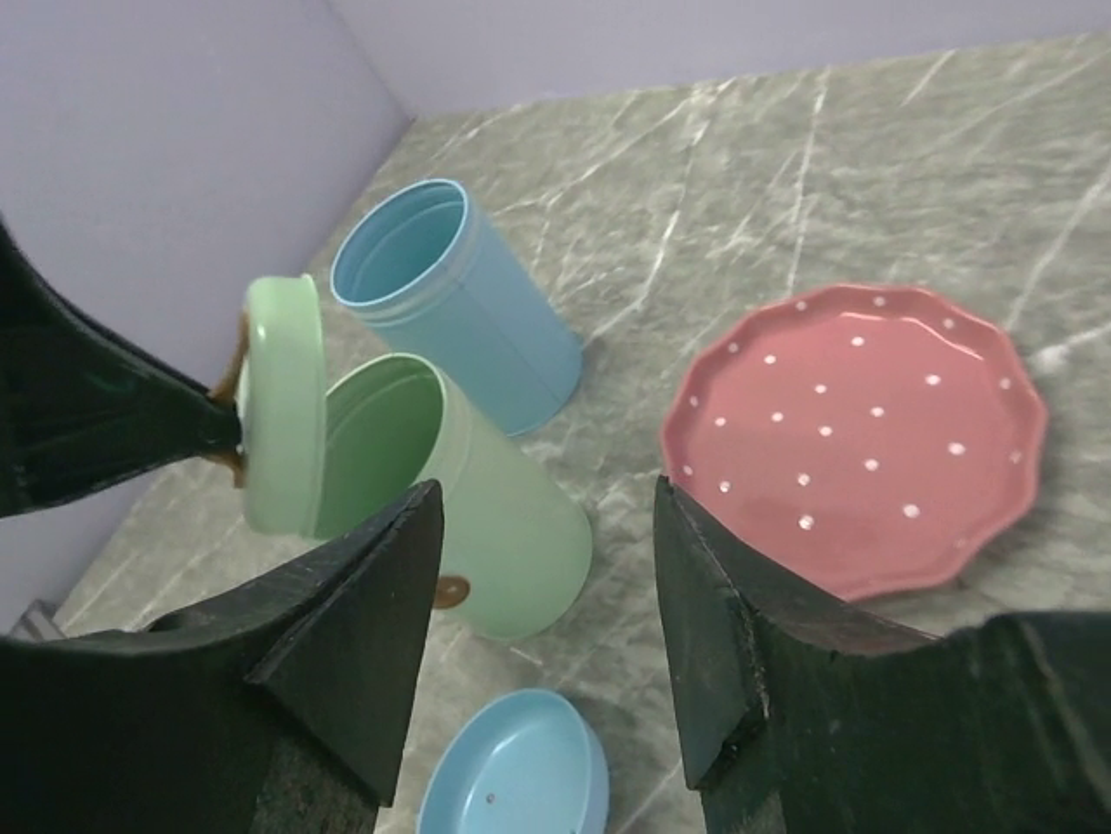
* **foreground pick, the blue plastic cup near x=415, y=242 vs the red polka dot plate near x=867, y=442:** The red polka dot plate.
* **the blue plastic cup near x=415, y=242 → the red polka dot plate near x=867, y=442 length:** 0.323 m.
